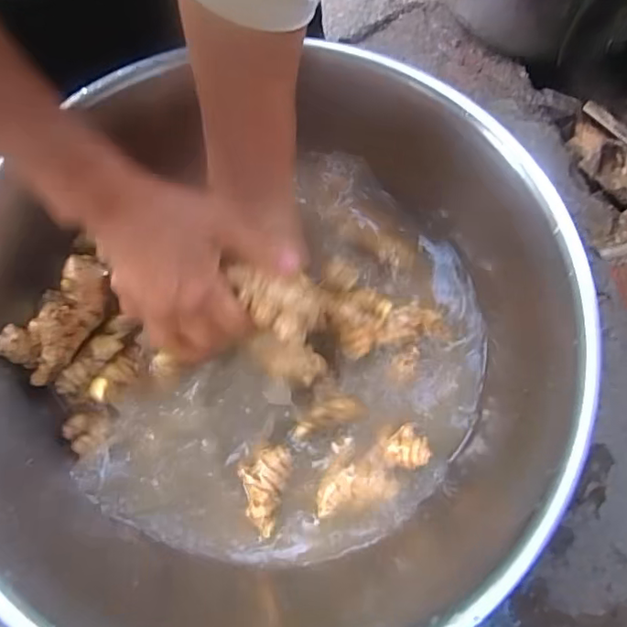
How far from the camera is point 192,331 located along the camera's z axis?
0.37 meters

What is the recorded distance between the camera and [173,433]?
404mm

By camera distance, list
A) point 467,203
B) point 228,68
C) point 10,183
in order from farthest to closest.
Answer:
point 467,203 > point 10,183 > point 228,68

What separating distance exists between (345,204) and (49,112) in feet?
0.78

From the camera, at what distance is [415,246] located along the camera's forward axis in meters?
0.44

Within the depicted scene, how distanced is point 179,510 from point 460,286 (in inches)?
10.55

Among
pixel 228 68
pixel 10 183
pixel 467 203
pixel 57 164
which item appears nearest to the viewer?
pixel 57 164

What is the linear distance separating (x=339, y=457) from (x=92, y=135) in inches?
10.61

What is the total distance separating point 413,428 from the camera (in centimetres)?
41.0

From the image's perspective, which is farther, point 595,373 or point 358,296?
point 358,296

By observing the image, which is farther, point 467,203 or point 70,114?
point 467,203

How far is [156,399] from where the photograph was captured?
1.321ft

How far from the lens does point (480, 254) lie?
447 mm

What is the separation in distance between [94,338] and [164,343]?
0.05m

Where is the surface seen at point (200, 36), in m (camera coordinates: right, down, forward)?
(-0.067, -0.166, 0.322)

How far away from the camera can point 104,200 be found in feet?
1.02

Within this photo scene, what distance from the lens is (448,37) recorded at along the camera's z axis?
1.00 m

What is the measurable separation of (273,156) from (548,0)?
0.75 meters

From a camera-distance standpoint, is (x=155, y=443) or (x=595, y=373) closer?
(x=595, y=373)

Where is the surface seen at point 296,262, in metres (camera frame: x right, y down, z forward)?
(-0.011, -0.035, 0.365)

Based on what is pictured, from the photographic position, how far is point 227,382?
418 mm

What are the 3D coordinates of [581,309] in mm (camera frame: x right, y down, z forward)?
(156, -3, 316)

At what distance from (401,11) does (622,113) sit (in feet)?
1.47
